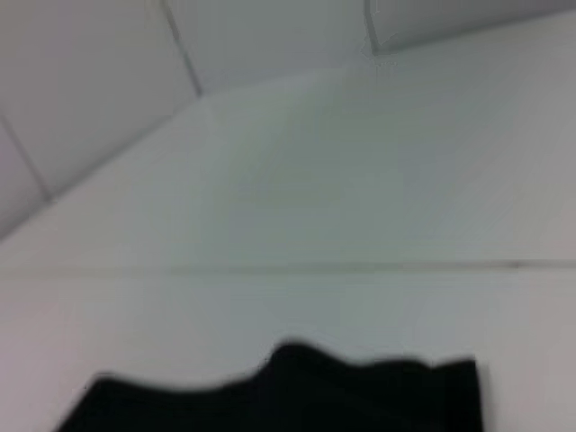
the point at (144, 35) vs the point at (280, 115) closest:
The point at (280, 115).
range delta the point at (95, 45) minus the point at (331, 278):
53.3 centimeters.
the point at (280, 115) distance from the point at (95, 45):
36.4 centimeters.
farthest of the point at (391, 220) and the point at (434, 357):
The point at (391, 220).
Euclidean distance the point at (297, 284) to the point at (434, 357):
14.0 centimeters.
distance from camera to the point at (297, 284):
42.7 centimeters.
